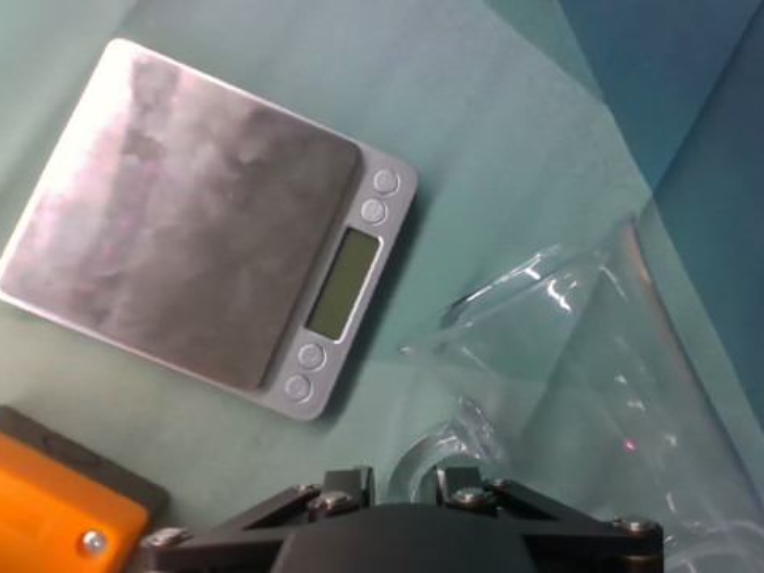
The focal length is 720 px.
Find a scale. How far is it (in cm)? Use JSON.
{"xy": [199, 247], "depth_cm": 25.9}
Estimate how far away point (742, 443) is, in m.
0.290
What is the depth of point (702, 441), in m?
0.281
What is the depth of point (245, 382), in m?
0.260
